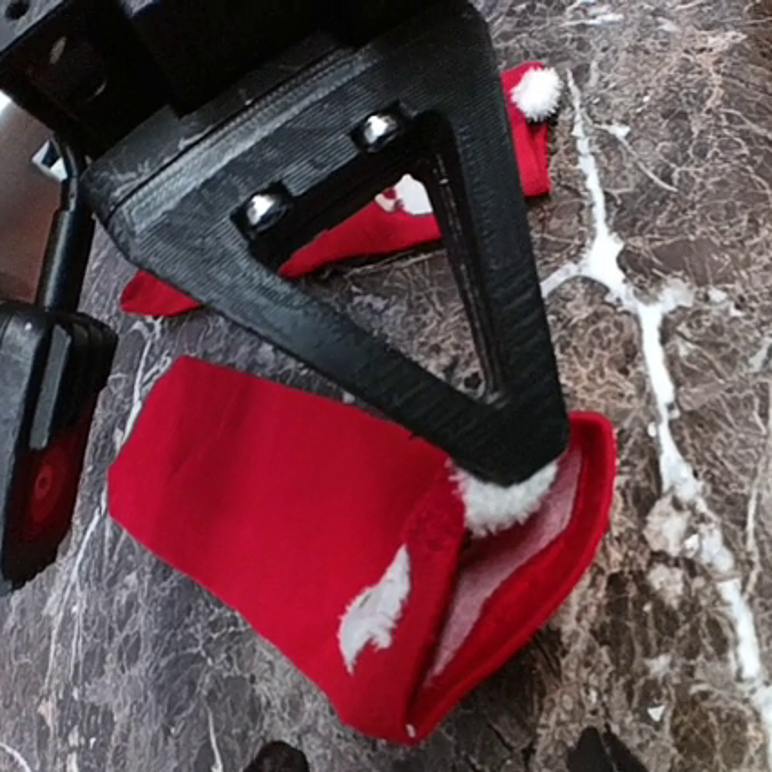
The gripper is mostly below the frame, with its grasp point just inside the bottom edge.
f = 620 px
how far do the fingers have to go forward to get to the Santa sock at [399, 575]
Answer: About 4.0 cm, forward only.
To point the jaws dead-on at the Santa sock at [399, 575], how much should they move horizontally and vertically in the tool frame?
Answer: Move 0.8 cm to the left and 0.8 cm up.
